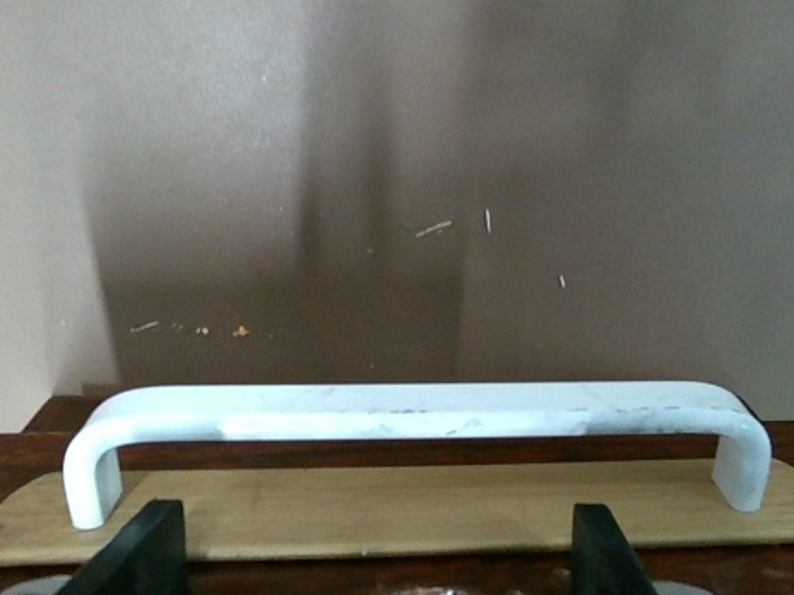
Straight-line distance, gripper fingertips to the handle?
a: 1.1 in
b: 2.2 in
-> b
